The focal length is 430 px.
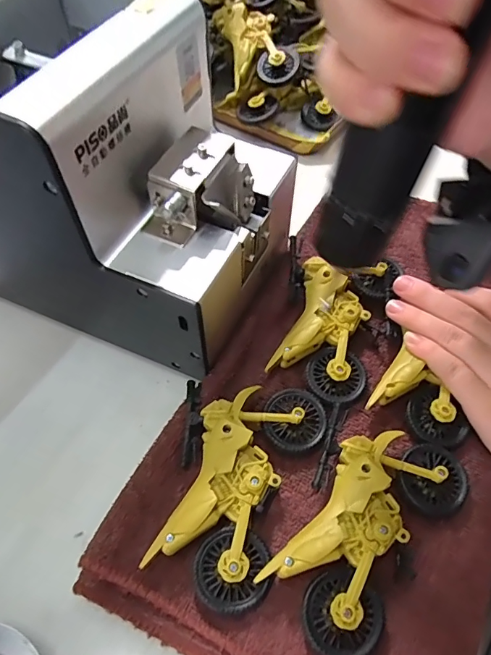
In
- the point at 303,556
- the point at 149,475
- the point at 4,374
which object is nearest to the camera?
the point at 303,556

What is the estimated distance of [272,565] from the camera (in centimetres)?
18.9

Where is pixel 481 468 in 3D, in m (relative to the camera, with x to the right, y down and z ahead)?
(0.134, 0.080, 0.229)

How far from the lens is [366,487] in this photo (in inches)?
8.08

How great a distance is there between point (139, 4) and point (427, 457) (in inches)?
10.27

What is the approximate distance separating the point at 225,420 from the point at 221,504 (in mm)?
43

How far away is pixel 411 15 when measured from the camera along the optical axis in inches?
4.70

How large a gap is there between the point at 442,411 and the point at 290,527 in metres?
0.108

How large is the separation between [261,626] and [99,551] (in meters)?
0.084

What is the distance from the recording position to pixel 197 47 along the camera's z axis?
23.9 cm

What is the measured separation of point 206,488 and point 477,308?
191 mm

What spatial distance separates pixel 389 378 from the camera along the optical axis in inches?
9.89

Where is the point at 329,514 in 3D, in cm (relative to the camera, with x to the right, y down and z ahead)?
(4.2, 9.3, 20.1)

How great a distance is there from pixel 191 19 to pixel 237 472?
0.222 meters

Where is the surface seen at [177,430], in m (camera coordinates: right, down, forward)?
(-0.037, 0.058, 0.235)

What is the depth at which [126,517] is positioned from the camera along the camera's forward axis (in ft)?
0.680

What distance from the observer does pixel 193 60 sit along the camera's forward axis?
239 millimetres

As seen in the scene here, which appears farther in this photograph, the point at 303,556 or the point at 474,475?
the point at 474,475

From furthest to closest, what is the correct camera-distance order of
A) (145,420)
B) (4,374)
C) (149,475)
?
(4,374) > (145,420) > (149,475)

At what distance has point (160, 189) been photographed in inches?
8.83

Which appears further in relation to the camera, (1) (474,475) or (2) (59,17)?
(2) (59,17)

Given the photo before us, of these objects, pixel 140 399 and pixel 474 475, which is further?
pixel 140 399

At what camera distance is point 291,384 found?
10.50 inches
